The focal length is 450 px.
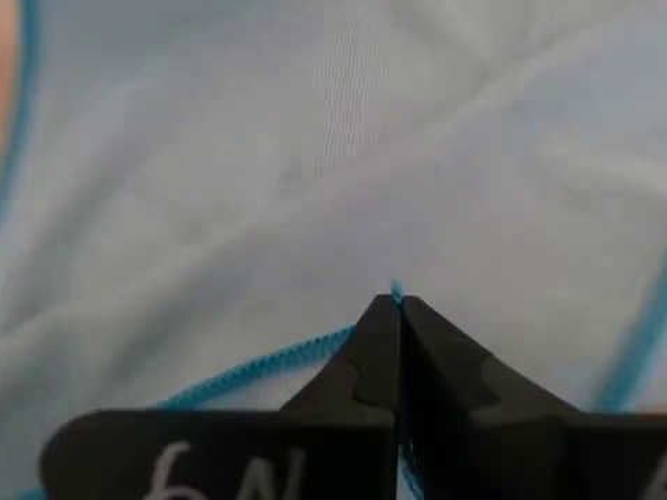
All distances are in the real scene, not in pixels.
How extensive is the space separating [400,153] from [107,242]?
108 mm

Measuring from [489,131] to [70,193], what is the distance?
0.153m

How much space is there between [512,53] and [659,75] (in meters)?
0.060

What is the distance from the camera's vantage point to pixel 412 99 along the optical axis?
0.570ft

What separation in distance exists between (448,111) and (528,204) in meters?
0.047

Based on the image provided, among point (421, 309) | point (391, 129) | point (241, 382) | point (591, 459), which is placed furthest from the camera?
point (391, 129)

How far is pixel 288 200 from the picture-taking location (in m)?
0.158

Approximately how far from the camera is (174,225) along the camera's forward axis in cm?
15.5

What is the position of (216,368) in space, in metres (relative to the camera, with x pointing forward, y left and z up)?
(0.139, 0.036, -0.036)

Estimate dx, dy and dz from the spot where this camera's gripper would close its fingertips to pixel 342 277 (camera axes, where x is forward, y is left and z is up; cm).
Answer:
(3.9, 1.0, 0.9)

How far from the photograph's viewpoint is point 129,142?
16.6cm

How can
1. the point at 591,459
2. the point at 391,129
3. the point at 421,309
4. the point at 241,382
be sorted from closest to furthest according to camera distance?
the point at 591,459 < the point at 421,309 < the point at 241,382 < the point at 391,129

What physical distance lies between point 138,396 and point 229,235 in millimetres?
57

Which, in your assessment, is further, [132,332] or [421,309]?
[132,332]

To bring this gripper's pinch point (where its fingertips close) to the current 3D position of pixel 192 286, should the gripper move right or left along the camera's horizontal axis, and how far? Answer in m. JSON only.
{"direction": "left", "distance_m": 0.059}

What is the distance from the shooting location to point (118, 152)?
0.164m

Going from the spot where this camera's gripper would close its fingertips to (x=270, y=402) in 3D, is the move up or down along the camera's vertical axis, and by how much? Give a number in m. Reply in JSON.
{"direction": "down", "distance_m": 0.027}

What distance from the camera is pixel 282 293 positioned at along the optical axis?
0.146 metres

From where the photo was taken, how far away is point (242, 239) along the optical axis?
0.498ft

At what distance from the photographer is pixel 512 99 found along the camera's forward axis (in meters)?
0.174

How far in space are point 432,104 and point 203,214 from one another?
96 mm

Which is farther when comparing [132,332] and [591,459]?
[132,332]

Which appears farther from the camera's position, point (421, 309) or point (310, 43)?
point (310, 43)

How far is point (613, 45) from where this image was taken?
184 millimetres

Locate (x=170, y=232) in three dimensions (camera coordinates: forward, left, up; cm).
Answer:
(15.5, 5.6, 0.6)

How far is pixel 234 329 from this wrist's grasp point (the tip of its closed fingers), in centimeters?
5.6

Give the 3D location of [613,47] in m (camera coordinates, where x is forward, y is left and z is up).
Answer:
(0.183, -0.118, 0.085)
